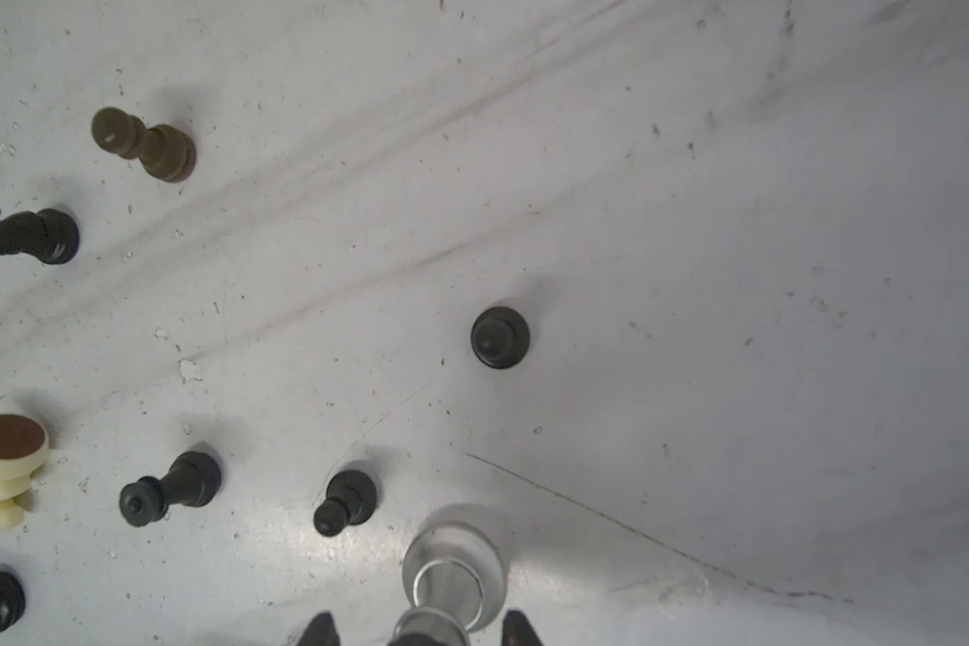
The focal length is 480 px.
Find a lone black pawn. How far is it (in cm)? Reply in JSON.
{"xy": [499, 334], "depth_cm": 12.7}
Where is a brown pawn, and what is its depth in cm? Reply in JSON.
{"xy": [144, 143], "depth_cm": 13.8}
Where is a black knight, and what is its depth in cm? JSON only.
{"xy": [21, 231], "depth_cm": 15.2}
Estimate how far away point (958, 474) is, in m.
0.110
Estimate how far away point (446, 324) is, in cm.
13.8
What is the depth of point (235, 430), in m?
0.158
